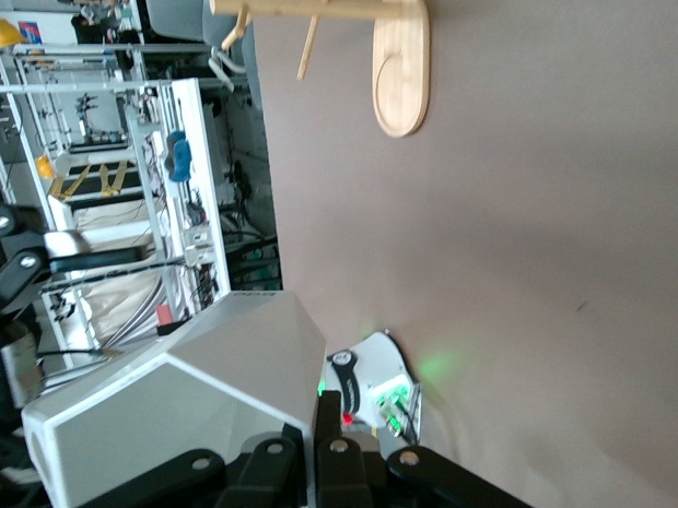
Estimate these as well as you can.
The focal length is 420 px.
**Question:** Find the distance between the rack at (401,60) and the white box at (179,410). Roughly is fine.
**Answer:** They're about 64 centimetres apart.

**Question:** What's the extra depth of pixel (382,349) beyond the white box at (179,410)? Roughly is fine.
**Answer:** Roughly 70 centimetres farther from the camera.

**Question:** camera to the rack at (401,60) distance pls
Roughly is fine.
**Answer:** About 67 centimetres from the camera.

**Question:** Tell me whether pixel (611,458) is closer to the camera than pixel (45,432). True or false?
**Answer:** false

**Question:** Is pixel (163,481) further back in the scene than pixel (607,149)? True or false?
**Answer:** false

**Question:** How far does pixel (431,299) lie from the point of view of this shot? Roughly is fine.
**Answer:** 77 centimetres or so.

